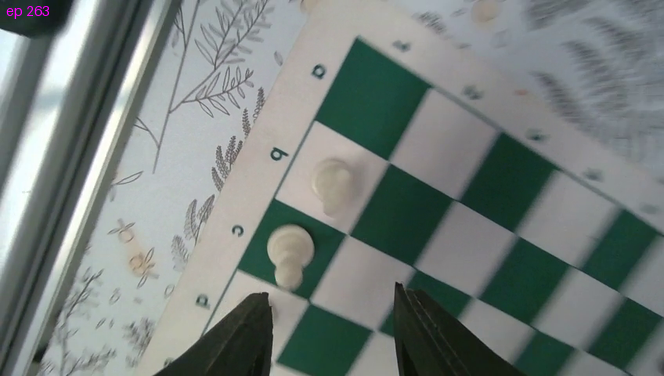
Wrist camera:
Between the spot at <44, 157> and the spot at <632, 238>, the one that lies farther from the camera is the spot at <632, 238>.
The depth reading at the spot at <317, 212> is 15 cm.
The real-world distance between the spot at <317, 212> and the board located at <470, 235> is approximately 7 cm.
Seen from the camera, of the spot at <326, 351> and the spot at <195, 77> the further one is the spot at <326, 351>.
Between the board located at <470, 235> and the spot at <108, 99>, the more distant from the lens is the board located at <470, 235>.
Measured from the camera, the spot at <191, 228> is 14 cm away.
